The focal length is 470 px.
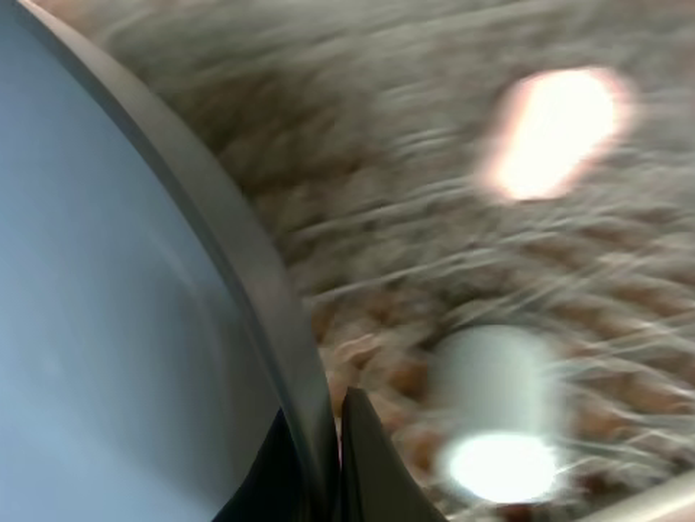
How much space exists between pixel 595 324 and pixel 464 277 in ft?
0.334

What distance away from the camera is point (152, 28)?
1.096 ft

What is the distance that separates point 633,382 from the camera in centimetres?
34.9

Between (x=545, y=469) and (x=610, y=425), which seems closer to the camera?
(x=545, y=469)

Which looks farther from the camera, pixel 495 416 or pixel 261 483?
pixel 495 416

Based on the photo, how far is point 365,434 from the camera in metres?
0.077

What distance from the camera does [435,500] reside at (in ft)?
1.093

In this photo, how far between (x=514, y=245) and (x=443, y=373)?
4.08 inches

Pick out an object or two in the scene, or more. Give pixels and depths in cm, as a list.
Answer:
- white cup (493,413): 26.3 cm

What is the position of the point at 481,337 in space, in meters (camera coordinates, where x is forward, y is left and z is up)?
(0.311, -0.087, -0.050)

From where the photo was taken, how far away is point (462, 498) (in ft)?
1.106

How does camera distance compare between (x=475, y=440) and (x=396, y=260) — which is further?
(x=396, y=260)

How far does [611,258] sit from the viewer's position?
0.338 meters

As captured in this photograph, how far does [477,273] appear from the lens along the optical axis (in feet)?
1.105

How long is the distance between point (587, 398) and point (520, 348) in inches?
3.45

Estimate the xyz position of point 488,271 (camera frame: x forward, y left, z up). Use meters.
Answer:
(0.337, -0.100, -0.008)

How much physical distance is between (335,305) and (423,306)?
0.213ft

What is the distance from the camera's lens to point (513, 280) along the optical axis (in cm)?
33.8
